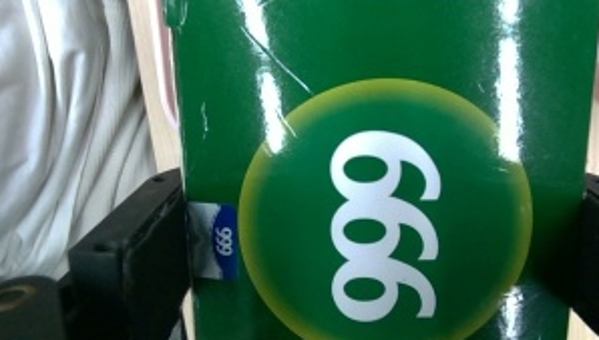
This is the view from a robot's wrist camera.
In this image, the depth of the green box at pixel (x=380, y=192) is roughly seventy-five millimetres.
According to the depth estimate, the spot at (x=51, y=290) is sixty-five millimetres from the camera.
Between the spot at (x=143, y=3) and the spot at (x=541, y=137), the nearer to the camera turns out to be the spot at (x=541, y=137).
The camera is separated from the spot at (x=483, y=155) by seventy-two millimetres.
